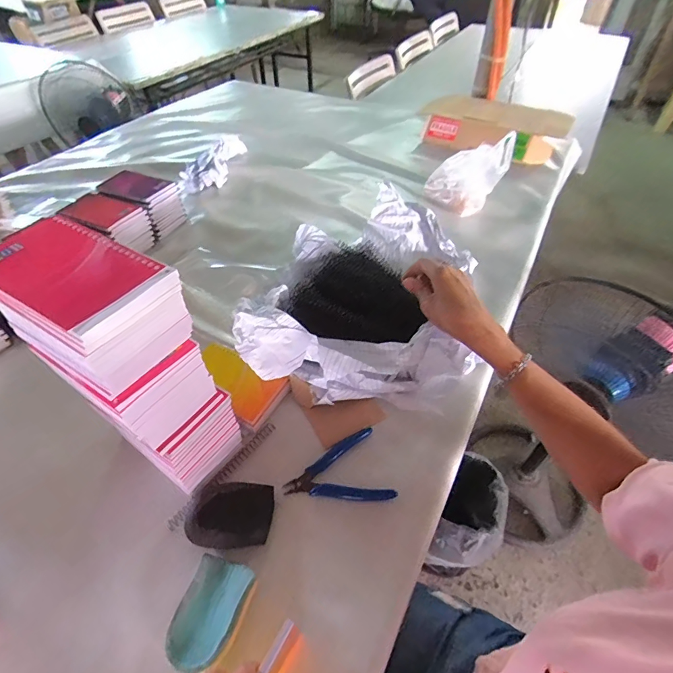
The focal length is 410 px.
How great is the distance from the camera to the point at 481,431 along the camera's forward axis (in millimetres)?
1261

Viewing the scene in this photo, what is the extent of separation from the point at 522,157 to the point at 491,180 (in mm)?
237

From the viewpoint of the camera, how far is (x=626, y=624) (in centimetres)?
25.0

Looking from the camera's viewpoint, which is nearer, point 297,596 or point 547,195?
point 297,596

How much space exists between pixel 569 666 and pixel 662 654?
0.061 meters

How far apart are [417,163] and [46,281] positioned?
2.817 feet

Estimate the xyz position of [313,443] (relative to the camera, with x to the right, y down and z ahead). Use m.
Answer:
(-0.029, 0.135, 0.513)

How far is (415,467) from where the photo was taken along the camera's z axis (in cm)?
47.2

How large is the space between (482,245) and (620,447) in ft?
1.577

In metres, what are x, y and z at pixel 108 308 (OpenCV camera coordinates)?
(-0.154, -0.019, 0.274)

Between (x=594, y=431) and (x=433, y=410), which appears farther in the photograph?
(x=433, y=410)

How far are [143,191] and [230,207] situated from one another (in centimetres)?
17.6

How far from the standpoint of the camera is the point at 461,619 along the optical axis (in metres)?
0.516

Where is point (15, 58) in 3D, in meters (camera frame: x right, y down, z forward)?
(-1.408, -1.222, 1.785)

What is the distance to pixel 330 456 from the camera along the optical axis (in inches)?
19.06

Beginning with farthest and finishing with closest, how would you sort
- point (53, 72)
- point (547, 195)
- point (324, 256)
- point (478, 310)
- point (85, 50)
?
point (85, 50) > point (53, 72) > point (547, 195) > point (324, 256) > point (478, 310)

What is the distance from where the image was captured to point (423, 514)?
43.5cm

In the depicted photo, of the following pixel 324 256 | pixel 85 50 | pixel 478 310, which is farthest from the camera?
pixel 85 50

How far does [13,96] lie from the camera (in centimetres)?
146.9

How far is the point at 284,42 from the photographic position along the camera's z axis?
2.406 m

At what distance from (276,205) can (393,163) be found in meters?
0.316

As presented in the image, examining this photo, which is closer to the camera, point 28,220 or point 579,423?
point 579,423

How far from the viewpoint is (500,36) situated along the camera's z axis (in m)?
1.024
